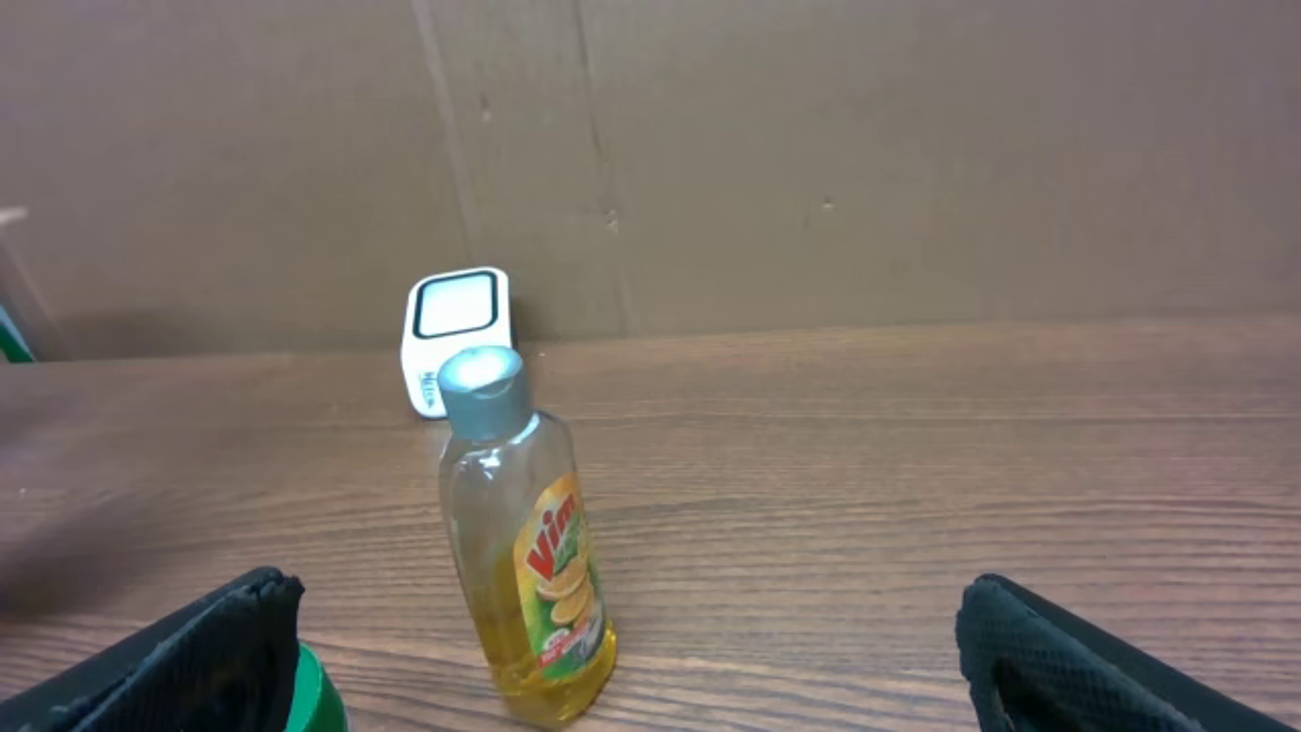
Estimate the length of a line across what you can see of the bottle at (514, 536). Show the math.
Physical span ~ 5.1 cm
Edges: (455, 550), (585, 520)
Span in the image = sqrt((585 - 455)**2 + (550 - 520)**2) = 133 px
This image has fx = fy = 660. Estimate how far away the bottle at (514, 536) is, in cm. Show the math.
Depth = focal length * physical span / span in the image = 660 * 5.1 / 133 = 25.3 cm
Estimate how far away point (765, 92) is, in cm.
53.6
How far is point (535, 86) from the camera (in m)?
0.572
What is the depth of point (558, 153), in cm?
59.5
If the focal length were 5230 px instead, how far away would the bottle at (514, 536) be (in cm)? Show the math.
Depth = focal length * physical span / span in the image = 5230 * 5.1 / 133 = 200.5 cm
